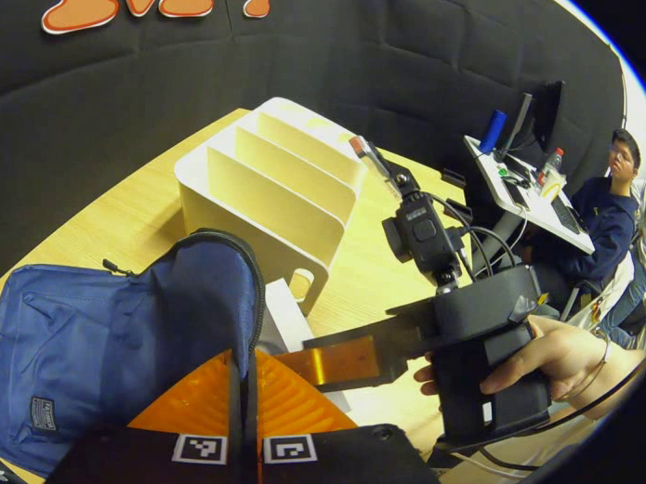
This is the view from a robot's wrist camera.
In terms of distance to the camera, which is greater: the surface at 410,122 or the surface at 66,46? the surface at 410,122
In terms of distance to the camera, which is greater: the surface at 146,199 or the surface at 235,201? the surface at 146,199
In terms of distance to the camera, which is greater: the surface at 74,375 or the surface at 103,437? the surface at 74,375
How far away does the surface at 213,164 sit from the point where this was shot? 15.6 in
